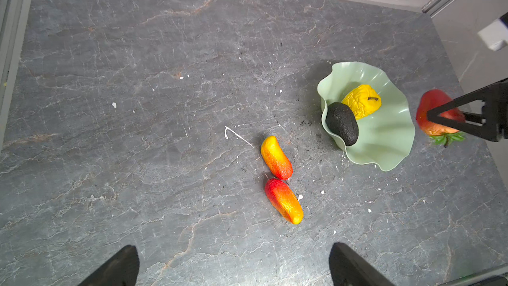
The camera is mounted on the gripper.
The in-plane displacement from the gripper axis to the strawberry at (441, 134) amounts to 32.9 centimetres right and 3.8 centimetres down.
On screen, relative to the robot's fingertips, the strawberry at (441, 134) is higher.
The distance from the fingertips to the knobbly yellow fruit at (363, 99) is 43.3 centimetres.
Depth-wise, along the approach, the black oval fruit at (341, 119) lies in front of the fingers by 32.2 centimetres.
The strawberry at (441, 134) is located 40.2 centimetres from the end effector's fingertips.
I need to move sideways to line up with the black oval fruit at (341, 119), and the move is 21.6 centimetres right.
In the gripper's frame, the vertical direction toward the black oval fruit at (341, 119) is down.
